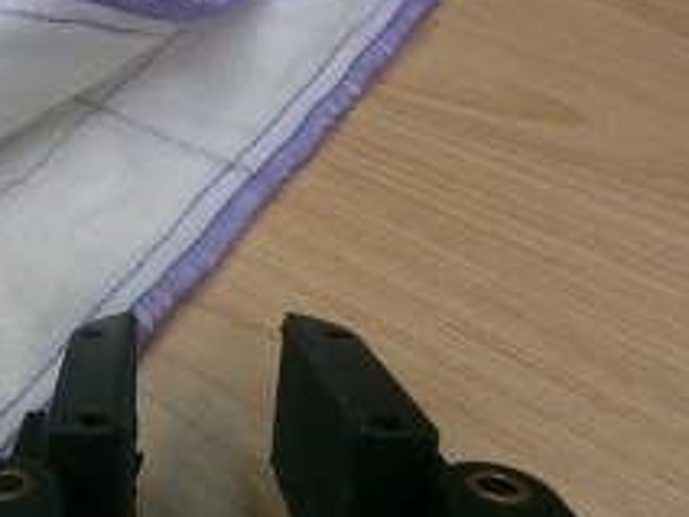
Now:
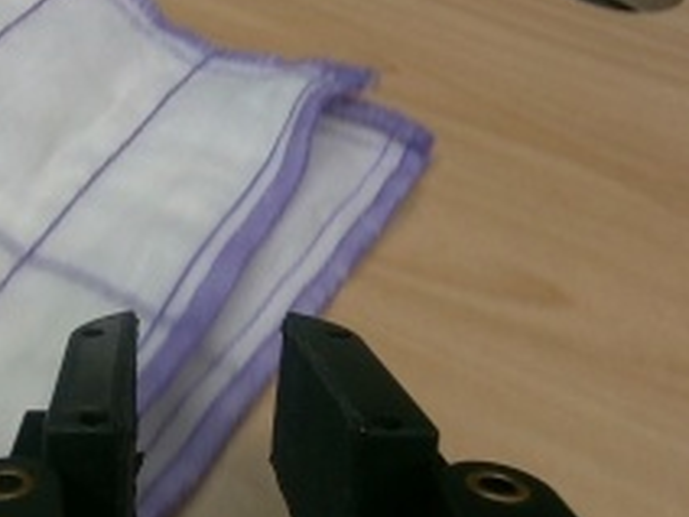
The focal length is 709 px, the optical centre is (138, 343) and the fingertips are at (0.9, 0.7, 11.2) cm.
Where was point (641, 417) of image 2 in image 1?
[651, 218]
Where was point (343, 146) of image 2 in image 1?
out of view
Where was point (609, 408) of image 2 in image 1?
[619, 209]
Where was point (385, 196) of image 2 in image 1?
[399, 21]
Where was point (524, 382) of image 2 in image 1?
[536, 186]
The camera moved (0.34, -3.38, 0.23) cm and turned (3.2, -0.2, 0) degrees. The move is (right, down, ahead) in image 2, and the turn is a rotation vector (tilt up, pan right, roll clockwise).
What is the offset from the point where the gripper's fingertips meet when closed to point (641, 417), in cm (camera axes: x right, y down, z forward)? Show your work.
Same point in image 1: (651, 218)
Lens distortion: small
Corrected for the turn = (651, 218) rotated by (-3.2, 0.2, 0) degrees = (651, 258)
Parallax in y = 258 - 417 = -159 px
Pixels from centre = 258 - 343 = -85 px
Depth = (focal length × move down - pixels from centre × move ahead) / parallax = (709 × (-3.38) - (-85) × 0.23) / (-159) = (-2396.42 - (-19.55)) / (-159) = -2376.87 / (-159) = 14.9 cm
Right of the camera ≈ 10.7 cm
Down from the camera ≈ 1.6 cm
Offset = (right, down, depth) - fingertips = (10.7, 1.6, 14.9) - (0.9, 0.7, 11.2) = (9.8, 0.9, 3.7) cm
Is that point where the fingertips would close? no
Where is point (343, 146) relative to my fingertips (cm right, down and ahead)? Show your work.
Same point in image 1: out of view, so can't triangulate
Depth ≈ 19.2 cm
Right of the camera = (x - centre x) × depth / focal length = (343 - 138) × 19.2 / 709 = 5.6 cm
Down from the camera = (y - centre y) × depth / focal length = (146 - 343) × 19.2 / 709 = -5.3 cm
Offset = (right, down, depth) - fingertips = (5.6, -5.3, 19.2) - (0.9, 0.7, 11.2) = (4.7, -6.0, 8.0) cm
Is that point where the fingertips would close? no
